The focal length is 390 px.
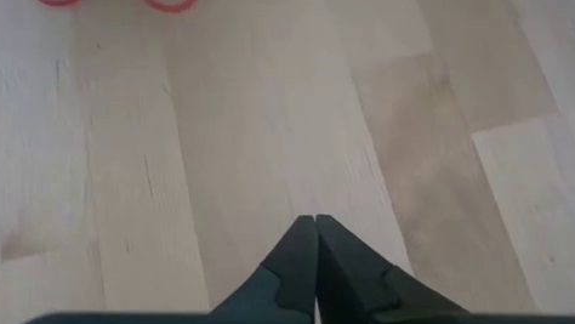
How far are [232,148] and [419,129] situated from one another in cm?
9.3

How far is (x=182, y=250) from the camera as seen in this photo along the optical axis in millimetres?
181

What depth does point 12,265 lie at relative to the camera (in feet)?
0.586

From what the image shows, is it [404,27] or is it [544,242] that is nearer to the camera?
[544,242]

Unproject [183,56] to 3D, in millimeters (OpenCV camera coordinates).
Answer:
(-55, -56, 210)

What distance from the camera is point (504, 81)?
0.671 feet

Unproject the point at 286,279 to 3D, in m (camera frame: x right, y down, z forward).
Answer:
(0.000, 0.021, 0.069)

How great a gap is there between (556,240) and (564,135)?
53mm

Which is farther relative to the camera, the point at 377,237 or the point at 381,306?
the point at 377,237

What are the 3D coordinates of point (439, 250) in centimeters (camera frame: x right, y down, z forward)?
(6.9, 4.0, 18.0)

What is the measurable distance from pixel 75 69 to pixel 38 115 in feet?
0.102

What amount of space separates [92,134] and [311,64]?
11.8cm

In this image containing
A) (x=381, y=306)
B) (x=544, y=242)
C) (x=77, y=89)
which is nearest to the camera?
(x=381, y=306)

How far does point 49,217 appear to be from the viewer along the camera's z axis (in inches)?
7.29

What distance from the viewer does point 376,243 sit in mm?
181

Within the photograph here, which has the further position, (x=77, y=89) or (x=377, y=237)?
(x=77, y=89)

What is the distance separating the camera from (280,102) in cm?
20.2

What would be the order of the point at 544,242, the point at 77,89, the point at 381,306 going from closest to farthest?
the point at 381,306 < the point at 544,242 < the point at 77,89

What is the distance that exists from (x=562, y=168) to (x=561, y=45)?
0.067 m

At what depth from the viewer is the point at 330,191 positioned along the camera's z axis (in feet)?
0.618

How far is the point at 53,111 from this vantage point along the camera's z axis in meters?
0.202

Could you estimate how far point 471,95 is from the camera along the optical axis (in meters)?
0.202
